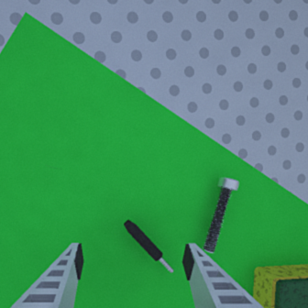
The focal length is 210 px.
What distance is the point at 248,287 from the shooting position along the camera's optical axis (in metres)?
0.194

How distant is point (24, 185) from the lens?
14.4 cm

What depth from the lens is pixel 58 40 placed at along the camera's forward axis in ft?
0.528

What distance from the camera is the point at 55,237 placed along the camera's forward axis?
0.484ft

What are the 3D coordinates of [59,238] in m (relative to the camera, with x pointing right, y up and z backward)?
(-0.075, -0.067, -0.148)

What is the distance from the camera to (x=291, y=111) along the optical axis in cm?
21.9

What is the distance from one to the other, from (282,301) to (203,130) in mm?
150

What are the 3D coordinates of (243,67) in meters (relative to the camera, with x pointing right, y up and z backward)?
(0.073, 0.072, -0.207)

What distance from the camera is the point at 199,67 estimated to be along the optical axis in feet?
0.637

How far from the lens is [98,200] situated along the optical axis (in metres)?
0.160

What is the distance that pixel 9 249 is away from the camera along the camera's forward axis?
13.7cm

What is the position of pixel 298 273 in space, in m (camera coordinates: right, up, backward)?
(0.121, -0.105, -0.189)

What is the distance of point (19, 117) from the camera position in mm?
148
